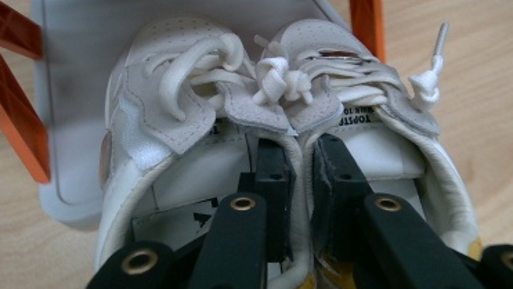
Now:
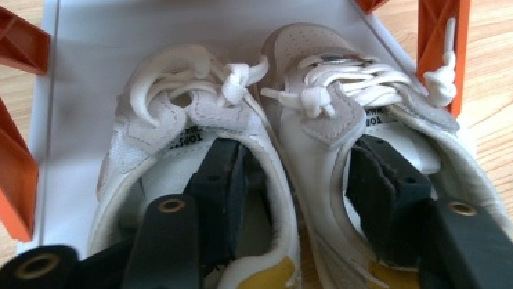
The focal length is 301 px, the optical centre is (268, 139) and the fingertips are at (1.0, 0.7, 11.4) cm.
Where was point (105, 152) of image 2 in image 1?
[103, 124]
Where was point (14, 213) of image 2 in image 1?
[36, 162]
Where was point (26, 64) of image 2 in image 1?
[27, 50]
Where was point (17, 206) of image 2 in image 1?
[37, 158]
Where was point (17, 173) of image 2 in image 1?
[32, 134]
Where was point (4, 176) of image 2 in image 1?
[24, 134]
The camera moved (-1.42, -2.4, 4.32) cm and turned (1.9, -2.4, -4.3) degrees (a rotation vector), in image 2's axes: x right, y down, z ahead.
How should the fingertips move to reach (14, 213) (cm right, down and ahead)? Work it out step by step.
In image 1: (36, 162)
Lens distortion: small
Without the rotation = (36, 162) rotated by (-1.9, 2.4, 4.3) degrees = (54, 155)
Shift in y = 155 - 213 = -58 px
Pixels from centre = 155 - 139 = 16 px
Depth = (focal length · move down - pixels from centre · move ahead) / shift = (301 · (-2.4) - 16 · 4.32) / (-58) = (-722.4 - 69.12) / (-58) = -791.52 / (-58) = 13.6 cm
Right of the camera = (x - centre x) · depth / focal length = (14 - 268) · 13.6 / 301 = -11.5 cm
Down from the camera = (y - centre y) · depth / focal length = (213 - 139) · 13.6 / 301 = 3.3 cm
From the fingertips = (right, down, depth) - fingertips = (-11.5, 3.3, 13.6) - (1.0, 0.7, 11.4) = (-12.5, 2.6, 2.2) cm
Between the fingers? no
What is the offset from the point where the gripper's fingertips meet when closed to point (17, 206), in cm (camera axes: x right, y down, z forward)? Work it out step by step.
In image 1: (37, 158)
Lens distortion: small
Without the rotation = (37, 158) rotated by (-1.9, 2.4, 4.3) degrees = (55, 151)
Shift in y = 151 - 206 = -55 px
Pixels from centre = 151 - 139 = 12 px
Depth = (focal length · move down - pixels from centre · move ahead) / shift = (301 · (-2.4) - 12 · 4.32) / (-55) = (-722.4 - 51.84) / (-55) = -774.24 / (-55) = 14.1 cm
Right of the camera ≈ -11.9 cm
Down from the camera ≈ 3.2 cm
From the fingertips = (right, down, depth) - fingertips = (-11.9, 3.2, 14.1) - (1.0, 0.7, 11.4) = (-12.9, 2.5, 2.7) cm
Between the fingers? no
